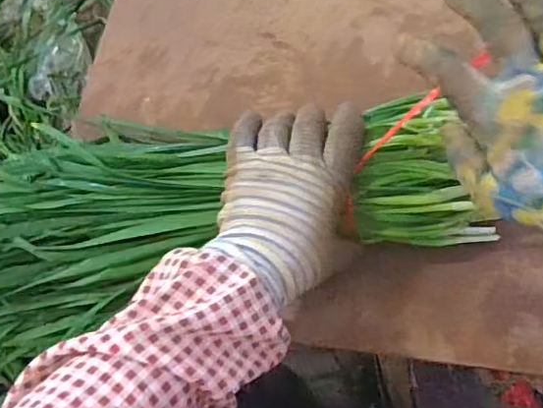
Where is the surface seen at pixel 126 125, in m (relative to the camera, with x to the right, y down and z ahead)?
(-0.129, -0.070, 0.508)

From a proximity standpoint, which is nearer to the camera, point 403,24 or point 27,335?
point 27,335

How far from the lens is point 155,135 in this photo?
508mm

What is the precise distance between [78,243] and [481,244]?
1.025 ft

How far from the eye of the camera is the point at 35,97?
2.966 feet

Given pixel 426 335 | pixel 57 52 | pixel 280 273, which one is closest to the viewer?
pixel 280 273

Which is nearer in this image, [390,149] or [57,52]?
[390,149]

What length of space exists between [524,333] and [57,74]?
0.793m

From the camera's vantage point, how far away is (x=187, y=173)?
1.437 feet

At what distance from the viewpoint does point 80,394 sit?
0.288 metres

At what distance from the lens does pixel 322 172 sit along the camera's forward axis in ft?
1.275

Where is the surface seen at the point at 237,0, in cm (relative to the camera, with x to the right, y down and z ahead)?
(-3.4, -20.1, 54.9)

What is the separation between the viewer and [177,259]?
0.350m

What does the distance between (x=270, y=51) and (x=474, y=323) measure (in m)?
0.297

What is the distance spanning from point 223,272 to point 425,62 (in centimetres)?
16.6

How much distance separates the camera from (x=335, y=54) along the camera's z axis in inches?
20.73

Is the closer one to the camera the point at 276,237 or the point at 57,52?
the point at 276,237

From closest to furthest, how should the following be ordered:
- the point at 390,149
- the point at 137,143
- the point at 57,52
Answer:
the point at 390,149, the point at 137,143, the point at 57,52

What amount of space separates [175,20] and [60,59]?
46.5 cm

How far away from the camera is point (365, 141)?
15.80 inches

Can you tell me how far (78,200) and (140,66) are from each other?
6.58 inches

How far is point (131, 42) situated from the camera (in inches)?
21.23

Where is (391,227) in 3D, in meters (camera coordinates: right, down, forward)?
(0.090, 0.017, 0.425)
